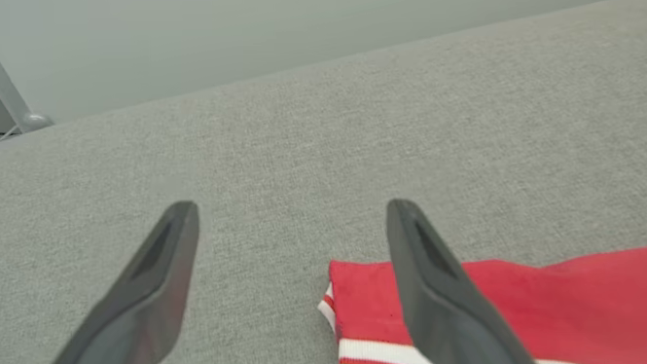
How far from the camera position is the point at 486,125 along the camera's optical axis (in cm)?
32.1

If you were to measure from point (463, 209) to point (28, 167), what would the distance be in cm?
32.5

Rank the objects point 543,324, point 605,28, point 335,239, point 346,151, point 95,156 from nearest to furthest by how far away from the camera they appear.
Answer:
point 543,324, point 335,239, point 346,151, point 95,156, point 605,28

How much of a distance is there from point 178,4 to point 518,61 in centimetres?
41.4

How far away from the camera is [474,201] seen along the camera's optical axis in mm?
272

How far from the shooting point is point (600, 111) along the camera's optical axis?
32.0 cm

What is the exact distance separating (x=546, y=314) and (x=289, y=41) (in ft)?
1.721

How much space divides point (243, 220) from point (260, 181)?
0.034 metres

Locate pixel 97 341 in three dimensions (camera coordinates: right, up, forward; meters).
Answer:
(-0.032, -0.023, 0.065)

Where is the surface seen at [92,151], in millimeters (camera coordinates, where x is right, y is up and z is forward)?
(-184, 25, 363)

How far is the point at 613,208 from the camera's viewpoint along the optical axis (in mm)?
261

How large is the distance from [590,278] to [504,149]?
104 mm

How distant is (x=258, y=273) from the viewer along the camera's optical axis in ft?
0.824

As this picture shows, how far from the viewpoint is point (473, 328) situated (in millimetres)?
76

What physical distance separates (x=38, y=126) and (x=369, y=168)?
58.7cm

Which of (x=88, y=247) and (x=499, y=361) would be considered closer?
(x=499, y=361)

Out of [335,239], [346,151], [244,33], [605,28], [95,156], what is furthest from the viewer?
[244,33]

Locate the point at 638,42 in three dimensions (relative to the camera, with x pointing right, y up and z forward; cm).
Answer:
(24.2, 10.8, 38.4)

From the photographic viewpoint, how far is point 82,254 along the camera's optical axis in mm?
275

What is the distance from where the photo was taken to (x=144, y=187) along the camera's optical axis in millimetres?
313

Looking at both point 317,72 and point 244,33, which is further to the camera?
point 244,33

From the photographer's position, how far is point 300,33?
2.115ft

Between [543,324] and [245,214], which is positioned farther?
[245,214]
